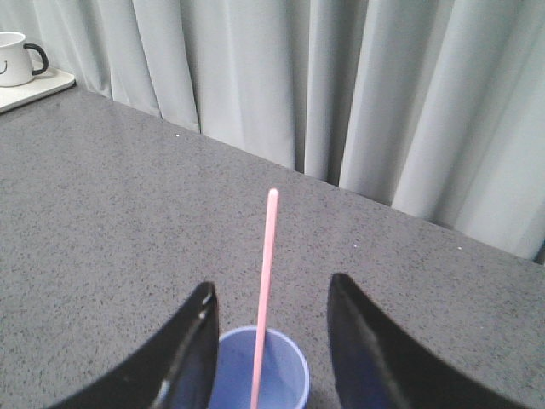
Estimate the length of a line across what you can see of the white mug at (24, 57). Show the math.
True span ≈ 9.7 cm
Edges: (24, 35), (24, 83)
Apparent span = 83 - 35 = 48 px
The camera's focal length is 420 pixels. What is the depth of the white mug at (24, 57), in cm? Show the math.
Depth = focal length · true span / apparent span = 420 · 9.7 / 48 = 84.9 cm
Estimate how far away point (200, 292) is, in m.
0.104
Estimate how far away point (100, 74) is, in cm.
84.2
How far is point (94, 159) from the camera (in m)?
0.681
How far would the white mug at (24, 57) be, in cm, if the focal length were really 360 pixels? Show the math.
Depth = focal length · true span / apparent span = 360 · 9.7 / 48 = 72.7 cm
